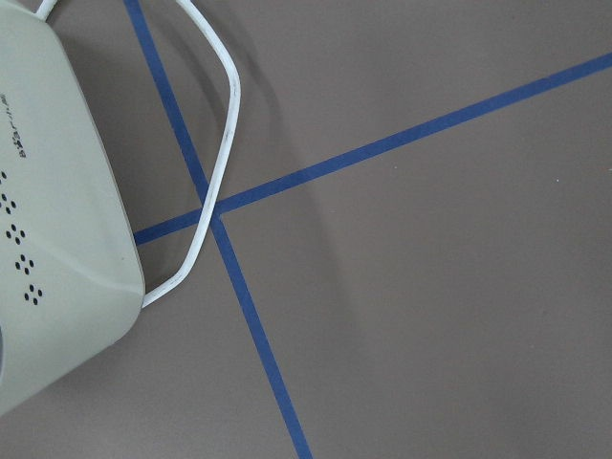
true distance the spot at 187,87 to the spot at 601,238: 331 mm
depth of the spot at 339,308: 335 mm
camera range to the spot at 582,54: 329 mm
